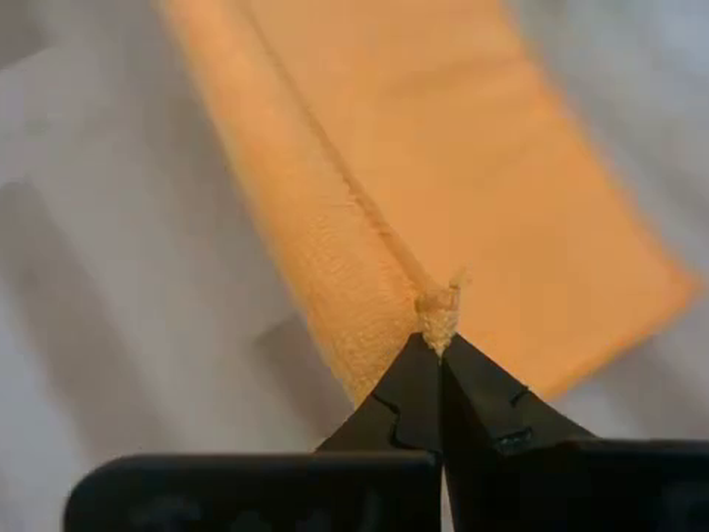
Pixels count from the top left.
Input: What distance is the point at <102, 408> from the camera at, in centimeters?
Output: About 24 cm
Input: What's the 3D distance the point at <225, 396> to the point at <170, 200>, in centimeters?
Output: About 11 cm
Input: closer to camera: the point at <683, 48> or the point at <225, 396>?
Output: The point at <225, 396>
Input: what depth is the point at <9, 367> at
Give it in centimeters.
Output: About 24 cm
Input: From the point at <102, 408>, how far is the point at <9, 367>, in centimeters?
Output: About 5 cm
Input: Report the depth value at the point at <170, 200>. Give it in centimeters.
Output: About 27 cm
